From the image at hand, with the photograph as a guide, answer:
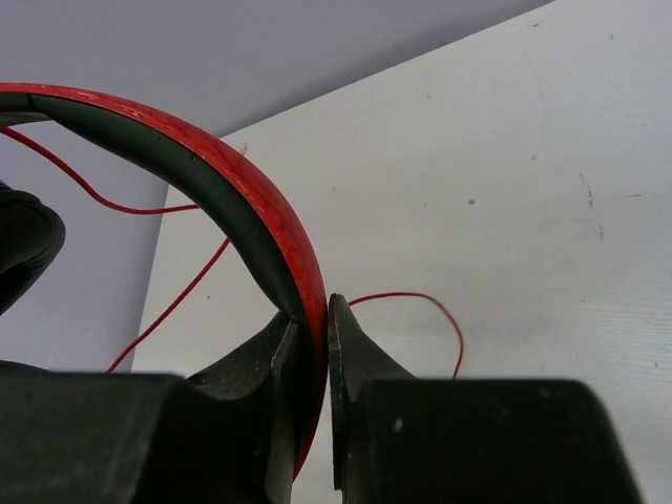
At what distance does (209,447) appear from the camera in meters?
0.05

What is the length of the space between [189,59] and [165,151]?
0.61m

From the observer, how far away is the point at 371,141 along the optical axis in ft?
1.84

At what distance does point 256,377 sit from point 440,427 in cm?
5.2

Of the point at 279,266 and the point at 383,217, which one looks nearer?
the point at 279,266

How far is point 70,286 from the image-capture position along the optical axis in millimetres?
797

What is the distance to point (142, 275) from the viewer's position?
0.91 m

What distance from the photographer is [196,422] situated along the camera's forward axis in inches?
1.73

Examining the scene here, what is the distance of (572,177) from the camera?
0.38 meters

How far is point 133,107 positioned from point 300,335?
7.7cm

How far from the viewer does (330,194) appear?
23.18 inches

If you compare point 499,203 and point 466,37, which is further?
point 466,37

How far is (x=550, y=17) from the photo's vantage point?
1.430ft

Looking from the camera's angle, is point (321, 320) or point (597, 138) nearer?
point (321, 320)

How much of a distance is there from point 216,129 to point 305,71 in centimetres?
26.8

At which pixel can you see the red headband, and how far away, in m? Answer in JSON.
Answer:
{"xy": [242, 200], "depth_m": 0.108}

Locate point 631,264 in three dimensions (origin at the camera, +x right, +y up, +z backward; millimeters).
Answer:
(245, -5, -338)

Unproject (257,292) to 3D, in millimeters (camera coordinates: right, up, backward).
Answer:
(-122, -53, -638)
